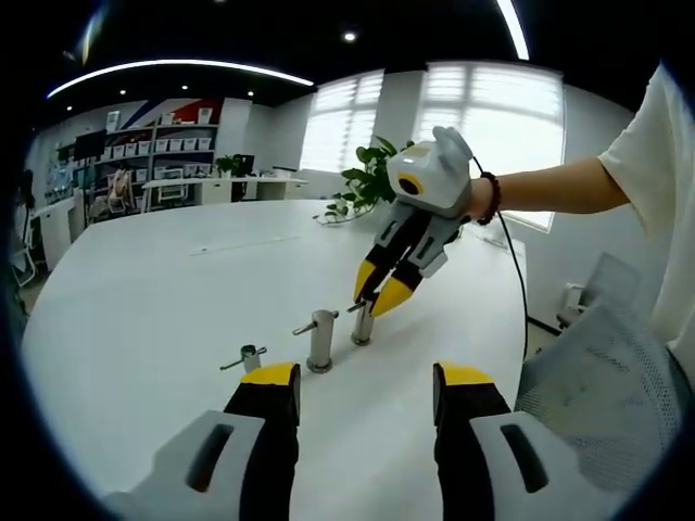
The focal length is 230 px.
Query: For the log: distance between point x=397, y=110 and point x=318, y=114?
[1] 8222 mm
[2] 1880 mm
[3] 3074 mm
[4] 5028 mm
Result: [2]
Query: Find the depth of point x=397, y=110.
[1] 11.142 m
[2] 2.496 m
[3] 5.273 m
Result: [2]
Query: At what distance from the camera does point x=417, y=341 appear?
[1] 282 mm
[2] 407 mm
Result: [1]
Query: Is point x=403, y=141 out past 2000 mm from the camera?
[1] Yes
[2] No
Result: [1]
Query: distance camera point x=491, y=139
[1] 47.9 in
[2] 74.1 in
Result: [2]
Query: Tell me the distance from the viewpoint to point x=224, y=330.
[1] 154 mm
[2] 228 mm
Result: [2]
